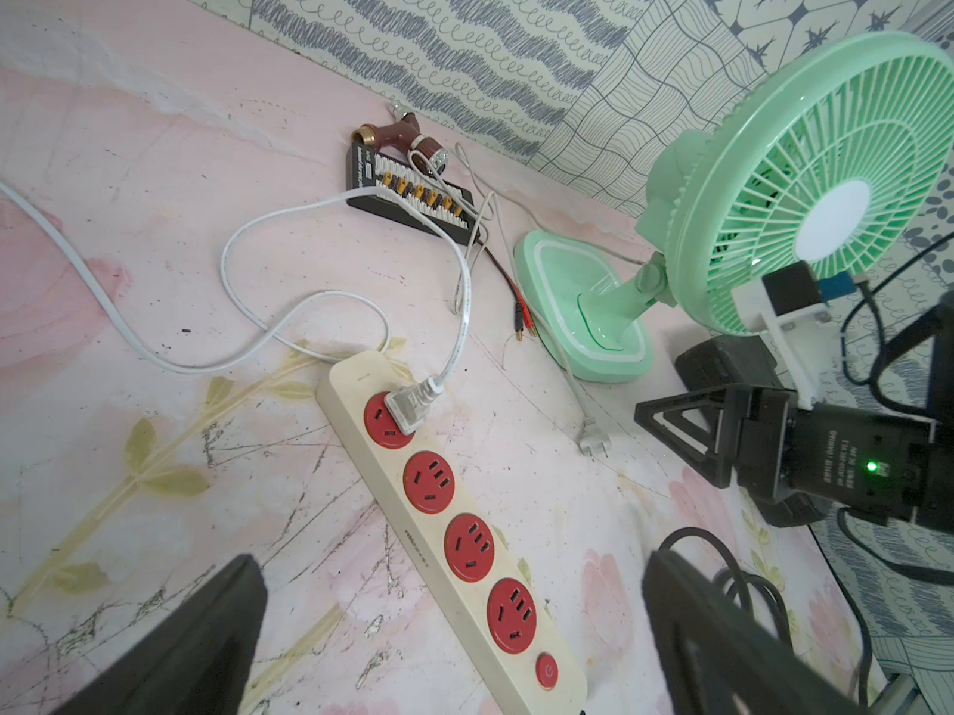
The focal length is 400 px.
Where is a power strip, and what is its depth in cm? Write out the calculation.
Location: (524, 661)
Endpoints: (415, 564), (486, 521)
Apparent size = √((486 - 415)² + (564 - 521)²) = 83 px
Actual size ≈ 5.1 cm
Distance from the camera = focal length · actual size / apparent size = 400 · 5.1 / 83 = 24.6 cm
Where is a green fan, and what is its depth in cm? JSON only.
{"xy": [811, 180], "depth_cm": 27.4}
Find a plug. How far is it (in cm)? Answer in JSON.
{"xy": [409, 403], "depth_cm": 25.0}
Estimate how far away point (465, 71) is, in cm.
52.4
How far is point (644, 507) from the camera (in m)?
0.406
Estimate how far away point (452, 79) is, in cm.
52.9
